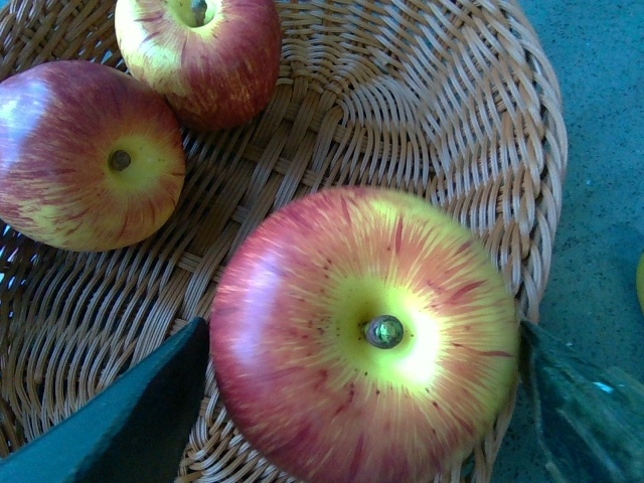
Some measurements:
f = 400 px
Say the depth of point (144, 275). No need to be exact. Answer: around 7 inches
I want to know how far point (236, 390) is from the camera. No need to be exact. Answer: around 3 inches
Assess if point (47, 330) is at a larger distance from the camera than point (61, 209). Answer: yes
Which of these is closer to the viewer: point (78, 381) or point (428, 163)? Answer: point (78, 381)
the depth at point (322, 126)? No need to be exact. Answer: around 8 inches
